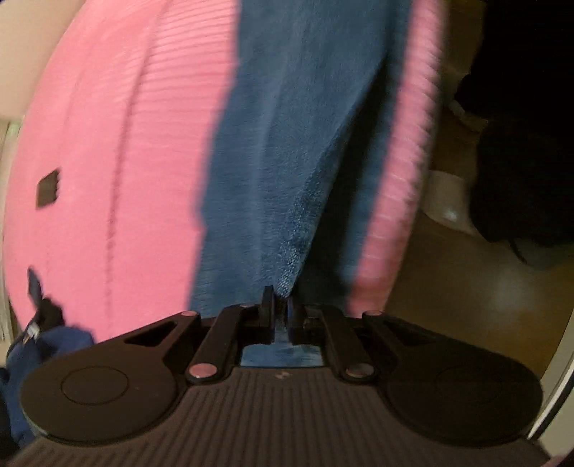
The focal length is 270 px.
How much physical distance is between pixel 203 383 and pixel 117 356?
0.084 feet

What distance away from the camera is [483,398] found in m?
0.039

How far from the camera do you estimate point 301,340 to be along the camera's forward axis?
0.329 ft

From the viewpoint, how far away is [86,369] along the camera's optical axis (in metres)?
0.047

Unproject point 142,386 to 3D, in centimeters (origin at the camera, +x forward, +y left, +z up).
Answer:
(4.6, 3.2, -3.5)

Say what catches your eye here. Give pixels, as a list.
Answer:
- pink bed [118,161]
- jeans [287,143]

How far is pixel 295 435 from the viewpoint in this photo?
0.038 m

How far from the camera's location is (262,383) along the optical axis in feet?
0.178

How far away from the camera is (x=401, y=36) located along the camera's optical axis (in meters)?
0.119

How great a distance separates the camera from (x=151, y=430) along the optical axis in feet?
0.116

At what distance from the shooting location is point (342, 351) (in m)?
0.066

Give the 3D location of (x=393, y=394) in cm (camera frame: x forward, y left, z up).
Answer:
(4.6, -2.3, -3.5)

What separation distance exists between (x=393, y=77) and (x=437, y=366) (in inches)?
5.64
